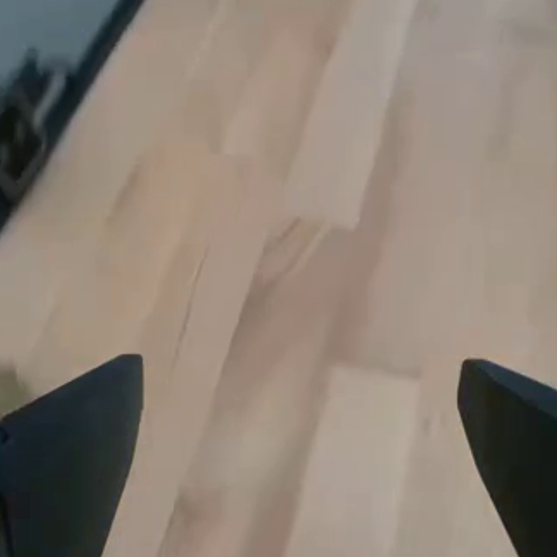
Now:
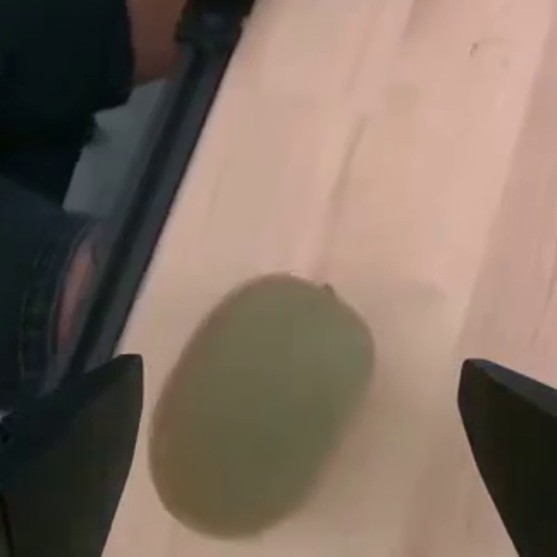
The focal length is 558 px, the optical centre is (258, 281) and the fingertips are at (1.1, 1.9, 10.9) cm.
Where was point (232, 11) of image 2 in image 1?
out of view
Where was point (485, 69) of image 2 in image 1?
[149, 243]
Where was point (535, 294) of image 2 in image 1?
[163, 368]
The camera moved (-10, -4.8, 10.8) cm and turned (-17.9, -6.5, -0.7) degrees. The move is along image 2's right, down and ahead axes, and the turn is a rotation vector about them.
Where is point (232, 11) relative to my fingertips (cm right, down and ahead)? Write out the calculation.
In image 1: out of view, so can't triangulate
Estimated depth ≈ 19.9 cm
Right of the camera = (x − centre x) × depth / focal length = (232 − 258) × 19.9 / 558 = -0.9 cm
Down from the camera = (y − centre y) × depth / focal length = (11 − 281) × 19.9 / 558 = -9.6 cm
Offset = (right, down, depth) − fingertips = (-0.9, -9.6, 19.9) − (1.1, 1.9, 10.9) = (-2.0, -11.5, 9.0) cm
Between the fingers? no
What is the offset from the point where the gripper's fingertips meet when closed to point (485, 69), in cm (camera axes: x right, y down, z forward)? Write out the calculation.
In image 1: (149, 243)
Lens distortion: small
Corrected for the turn = (149, 243) rotated by (17.9, 6.5, 0.7) degrees = (210, 59)
Parallax in x = 210 − 485 = -275 px
Pixels from centre = 210 − 258 = -48 px
Depth = (focal length × move right − pixels from centre × move ahead) / parallax = (558 × (-10) − (-48) × 10.8) / (-275) = (-5580 − (-518.4)) / (-275) = -5061.6 / (-275) = 18.4 cm
Right of the camera = (x − centre x) × depth / focal length = (485 − 258) × 18.4 / 558 = 7.5 cm
Down from the camera = (y − centre y) × depth / focal length = (69 − 281) × 18.4 / 558 = -7.0 cm
Offset = (right, down, depth) − fingertips = (7.5, -7.0, 18.4) − (1.1, 1.9, 10.9) = (6.4, -8.9, 7.5) cm
Between the fingers? no
